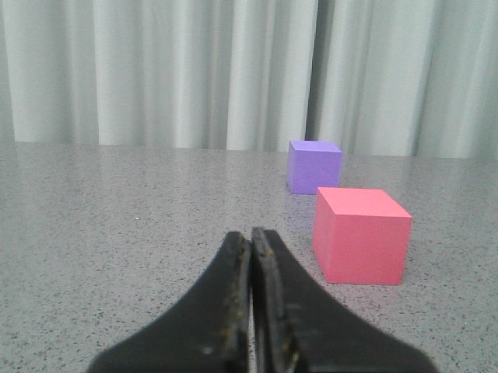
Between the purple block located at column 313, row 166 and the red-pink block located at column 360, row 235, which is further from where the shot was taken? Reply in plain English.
For the red-pink block located at column 360, row 235 versus the purple block located at column 313, row 166, the deeper object is the purple block.
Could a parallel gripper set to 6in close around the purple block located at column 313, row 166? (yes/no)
yes
